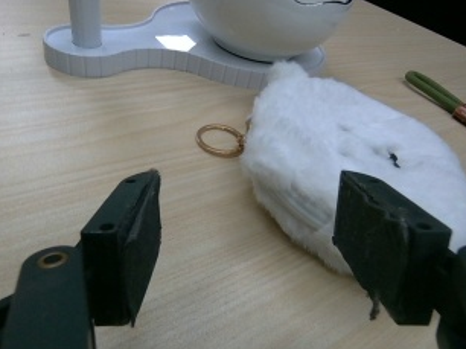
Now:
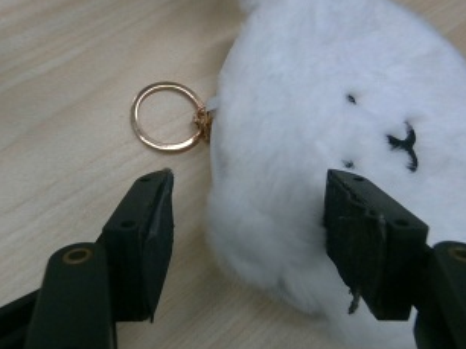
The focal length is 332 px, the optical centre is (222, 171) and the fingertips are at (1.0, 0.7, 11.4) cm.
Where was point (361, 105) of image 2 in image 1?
[351, 132]
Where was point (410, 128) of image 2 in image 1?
[391, 153]
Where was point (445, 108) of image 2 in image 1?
[416, 144]
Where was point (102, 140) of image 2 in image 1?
[175, 142]
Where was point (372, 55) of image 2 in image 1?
[356, 114]
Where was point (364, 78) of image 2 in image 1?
[352, 122]
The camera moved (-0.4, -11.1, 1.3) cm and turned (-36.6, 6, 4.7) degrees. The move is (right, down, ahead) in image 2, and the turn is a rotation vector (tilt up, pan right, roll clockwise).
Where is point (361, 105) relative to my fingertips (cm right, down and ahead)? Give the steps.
In image 1: (351, 132)
Lens distortion: small
With the camera's turn undone = (351, 132) rotated by (36.6, -6, -4.7) degrees = (335, -148)
Disparity in y = -148 − 105 = -253 px
Pixels from centre = -148 − 171 = -319 px
Depth = (focal length × move down − pixels from centre × move ahead) ÷ disparity = (332 × (-11.1) − (-319) × 1.3) ÷ (-253) = (-3685.2 − (-414.7)) ÷ (-253) = -3270.5 ÷ (-253) = 12.9 cm
Right of the camera = (x − centre x) × depth ÷ focal length = (361 − 222) × 12.9 ÷ 332 = 5.4 cm
Down from the camera = (y − centre y) × depth ÷ focal length = (105 − 171) × 12.9 ÷ 332 = -2.6 cm
From the fingertips = (right, down, depth) − fingertips = (5.4, -2.6, 12.9) − (1.0, 0.7, 11.4) = (4.4, -3.3, 1.5) cm
Would closing now pinch that exact spot? no
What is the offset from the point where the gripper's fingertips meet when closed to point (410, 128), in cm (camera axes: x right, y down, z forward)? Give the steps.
In image 1: (391, 153)
Lens distortion: small
With the camera's turn undone = (391, 153) rotated by (36.6, -6, -4.7) degrees = (379, -114)
Disparity in y = -114 − 128 = -242 px
Pixels from centre = -114 − 171 = -285 px
Depth = (focal length × move down − pixels from centre × move ahead) ÷ disparity = (332 × (-11.1) − (-285) × 1.3) ÷ (-242) = (-3685.2 − (-370.5)) ÷ (-242) = -3314.7 ÷ (-242) = 13.7 cm
Right of the camera = (x − centre x) × depth ÷ focal length = (410 − 222) × 13.7 ÷ 332 = 7.8 cm
Down from the camera = (y − centre y) × depth ÷ focal length = (128 − 171) × 13.7 ÷ 332 = -1.8 cm
From the fingertips = (right, down, depth) − fingertips = (7.8, -1.8, 13.7) − (1.0, 0.7, 11.4) = (6.8, -2.5, 2.3) cm
Would closing now pinch that exact spot? no
